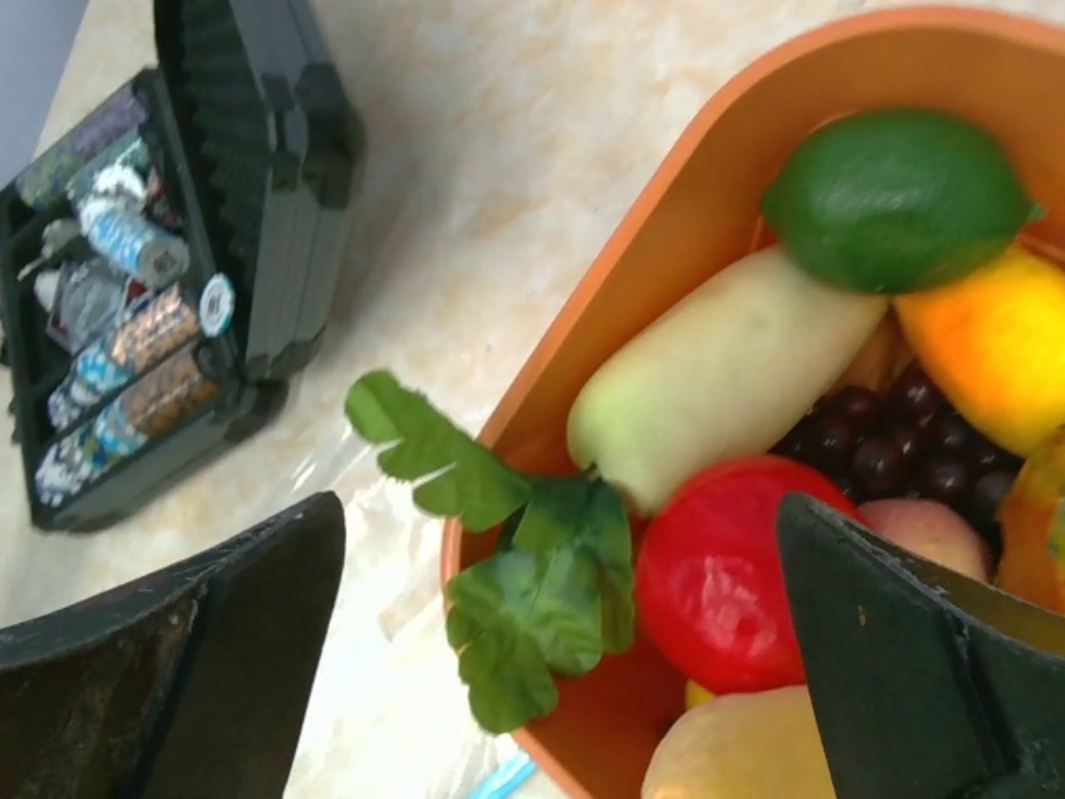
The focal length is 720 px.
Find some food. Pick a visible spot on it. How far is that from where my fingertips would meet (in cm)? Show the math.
Where the fingertips would meet: at (560, 504), depth ≈ 14.9 cm
Food: at (894, 203), depth ≈ 24.1 cm
Ahead = object depth - fingertip depth = 24.1 - 14.9 = 9.2 cm
Right of the fingertips ≈ 11.0 cm
Down from the fingertips ≈ -8.8 cm
Total distance = sqrt(ahead^2 + right^2 + down^2) = sqrt(9.2^2 + 11.0^2 + (-8.8)^2) = 16.8 cm
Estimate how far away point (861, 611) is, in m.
0.107
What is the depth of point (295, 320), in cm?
42.4
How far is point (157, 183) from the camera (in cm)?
54.1
